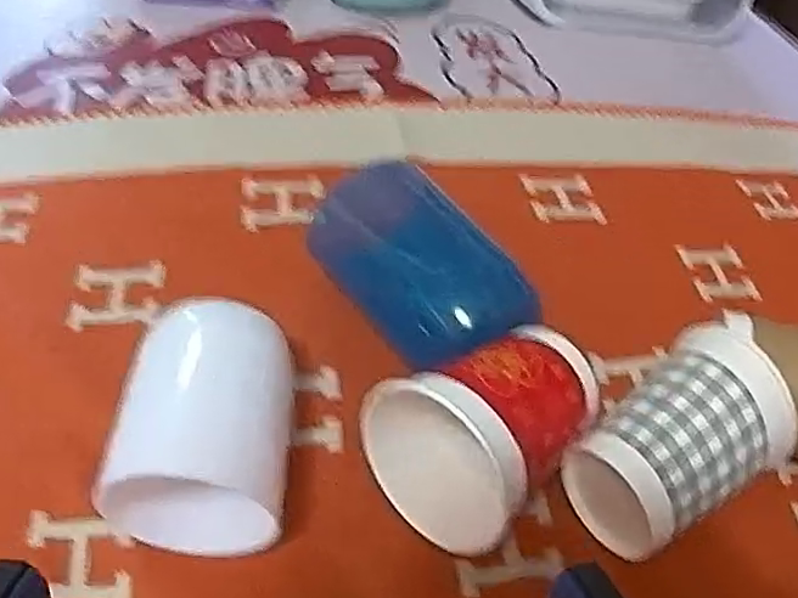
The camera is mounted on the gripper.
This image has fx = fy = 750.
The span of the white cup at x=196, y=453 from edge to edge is 2.7 inches.
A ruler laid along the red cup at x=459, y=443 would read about 3.9 inches.
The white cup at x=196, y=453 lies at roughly 10.3 inches from the camera.
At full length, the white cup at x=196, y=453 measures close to 4.1 inches.
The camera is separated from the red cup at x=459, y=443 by 10.8 inches.
